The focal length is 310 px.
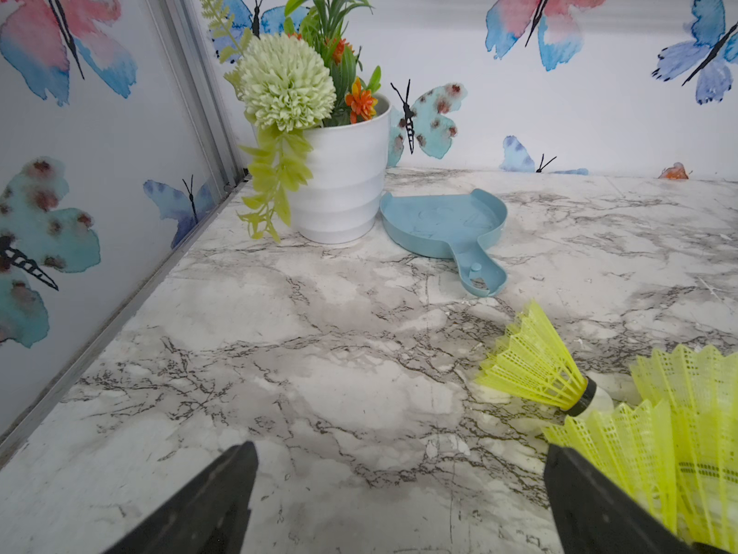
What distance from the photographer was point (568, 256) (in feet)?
1.003

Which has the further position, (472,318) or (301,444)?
(472,318)

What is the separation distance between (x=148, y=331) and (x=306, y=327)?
0.411 ft

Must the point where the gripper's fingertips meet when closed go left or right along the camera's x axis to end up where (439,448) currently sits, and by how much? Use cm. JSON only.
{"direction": "right", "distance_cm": 3.4}

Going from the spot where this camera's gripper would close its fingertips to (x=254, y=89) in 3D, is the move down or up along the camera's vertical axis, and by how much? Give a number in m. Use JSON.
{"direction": "up", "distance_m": 0.166}

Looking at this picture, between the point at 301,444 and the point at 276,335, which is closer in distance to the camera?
the point at 301,444

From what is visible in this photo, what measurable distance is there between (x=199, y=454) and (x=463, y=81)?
45.0 cm

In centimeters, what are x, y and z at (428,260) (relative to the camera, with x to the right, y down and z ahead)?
(6.2, -1.6, 31.1)

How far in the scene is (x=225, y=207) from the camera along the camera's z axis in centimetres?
40.7

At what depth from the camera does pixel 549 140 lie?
41.7 centimetres

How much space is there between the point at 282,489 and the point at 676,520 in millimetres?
202

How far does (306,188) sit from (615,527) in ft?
0.885

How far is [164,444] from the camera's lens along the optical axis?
200mm

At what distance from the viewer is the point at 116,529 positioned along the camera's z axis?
171 millimetres

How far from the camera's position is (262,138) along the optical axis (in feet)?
0.748

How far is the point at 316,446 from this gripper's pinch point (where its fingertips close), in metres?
0.116

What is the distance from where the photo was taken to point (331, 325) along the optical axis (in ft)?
0.849

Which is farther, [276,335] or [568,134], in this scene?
[568,134]

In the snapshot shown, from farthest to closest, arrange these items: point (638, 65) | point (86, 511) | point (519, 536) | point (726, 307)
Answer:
1. point (638, 65)
2. point (726, 307)
3. point (86, 511)
4. point (519, 536)

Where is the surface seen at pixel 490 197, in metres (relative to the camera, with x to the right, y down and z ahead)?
(0.151, -0.091, 0.372)

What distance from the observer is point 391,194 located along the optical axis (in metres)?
0.416

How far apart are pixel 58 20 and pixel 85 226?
15.8 centimetres

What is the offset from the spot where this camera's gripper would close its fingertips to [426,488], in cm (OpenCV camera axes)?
(2.3, 6.0, 7.7)

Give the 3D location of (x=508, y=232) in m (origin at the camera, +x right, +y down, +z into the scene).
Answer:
(0.159, -0.047, 0.339)

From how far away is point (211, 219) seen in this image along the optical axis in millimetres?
391

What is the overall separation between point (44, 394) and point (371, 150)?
321mm

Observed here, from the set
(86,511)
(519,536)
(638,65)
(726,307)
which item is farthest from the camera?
(638,65)
